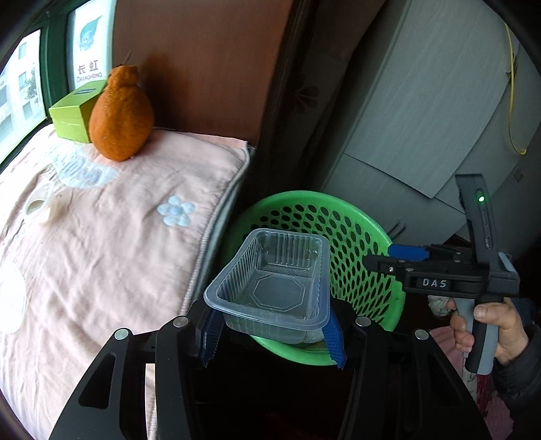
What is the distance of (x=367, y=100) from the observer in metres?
0.40

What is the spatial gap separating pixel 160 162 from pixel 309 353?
0.31m

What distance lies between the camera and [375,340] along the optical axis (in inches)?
2.46

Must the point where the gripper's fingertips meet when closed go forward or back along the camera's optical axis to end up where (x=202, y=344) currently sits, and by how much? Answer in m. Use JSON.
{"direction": "back", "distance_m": 0.063}

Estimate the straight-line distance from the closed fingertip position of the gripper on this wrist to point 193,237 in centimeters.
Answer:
10.9

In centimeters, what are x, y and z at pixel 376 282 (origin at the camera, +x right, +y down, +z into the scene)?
(18.4, 8.9, 32.0)

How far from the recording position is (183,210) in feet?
0.72

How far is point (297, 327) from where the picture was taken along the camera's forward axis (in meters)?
0.08

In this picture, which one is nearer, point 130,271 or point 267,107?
point 130,271

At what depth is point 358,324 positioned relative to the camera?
0.238 feet

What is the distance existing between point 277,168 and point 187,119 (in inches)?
18.35

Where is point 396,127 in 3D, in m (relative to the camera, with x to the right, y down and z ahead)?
(0.326, -0.265, 0.418)

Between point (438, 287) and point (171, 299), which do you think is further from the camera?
point (171, 299)

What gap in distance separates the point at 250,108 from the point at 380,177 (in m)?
0.47

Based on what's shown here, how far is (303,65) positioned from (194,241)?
529 millimetres

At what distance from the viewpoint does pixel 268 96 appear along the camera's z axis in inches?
9.87

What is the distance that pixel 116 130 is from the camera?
0.653 ft

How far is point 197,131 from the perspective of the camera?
307mm

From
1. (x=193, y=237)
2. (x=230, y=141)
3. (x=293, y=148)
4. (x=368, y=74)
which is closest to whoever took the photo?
(x=193, y=237)

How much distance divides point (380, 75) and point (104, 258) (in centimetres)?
60.4

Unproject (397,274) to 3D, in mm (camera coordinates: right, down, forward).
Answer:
(122, 42, 170)

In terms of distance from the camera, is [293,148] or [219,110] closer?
[219,110]

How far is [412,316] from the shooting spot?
541 millimetres

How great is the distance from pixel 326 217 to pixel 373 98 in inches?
12.96

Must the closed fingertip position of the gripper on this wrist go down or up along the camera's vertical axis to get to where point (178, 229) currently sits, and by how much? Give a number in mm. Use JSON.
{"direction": "up", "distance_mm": 36}

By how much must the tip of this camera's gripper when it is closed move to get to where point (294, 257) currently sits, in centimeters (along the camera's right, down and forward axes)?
(2.0, -1.4, 3.4)

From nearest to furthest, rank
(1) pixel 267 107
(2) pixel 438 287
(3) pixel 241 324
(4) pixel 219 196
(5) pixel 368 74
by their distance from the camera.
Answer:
(3) pixel 241 324
(2) pixel 438 287
(4) pixel 219 196
(1) pixel 267 107
(5) pixel 368 74
